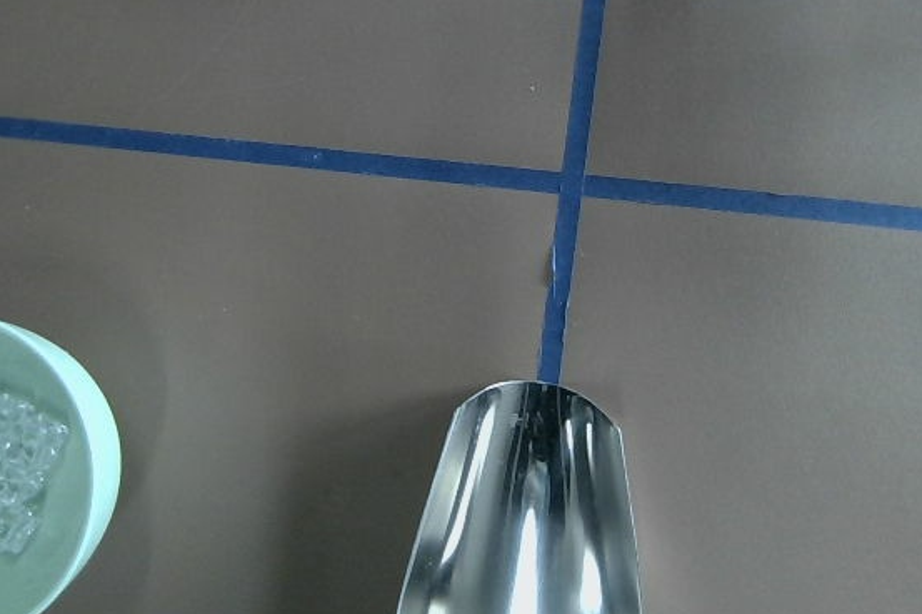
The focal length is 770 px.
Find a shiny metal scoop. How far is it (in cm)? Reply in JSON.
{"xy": [522, 576], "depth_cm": 31.6}
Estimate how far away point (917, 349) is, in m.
0.33
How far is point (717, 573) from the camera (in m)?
0.34
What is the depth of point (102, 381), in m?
0.37
